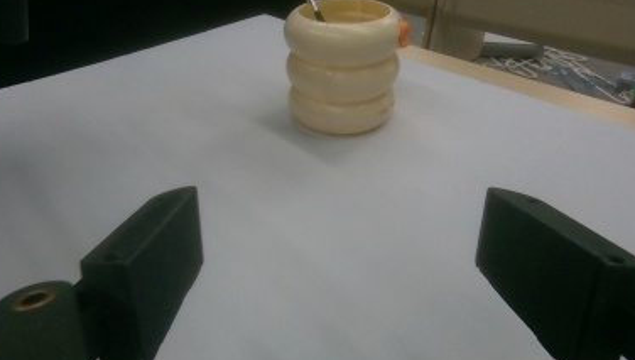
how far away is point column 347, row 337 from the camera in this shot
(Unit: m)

0.196 meters, roughly.

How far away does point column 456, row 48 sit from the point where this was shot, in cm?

Roughly 162.7 centimeters from the viewpoint.

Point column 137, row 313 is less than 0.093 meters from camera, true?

yes

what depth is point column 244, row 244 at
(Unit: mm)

Approximately 245 millimeters.

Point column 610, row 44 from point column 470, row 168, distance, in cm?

I get 137.1 centimeters.

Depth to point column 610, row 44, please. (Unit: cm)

Approximately 127.1 centimeters.

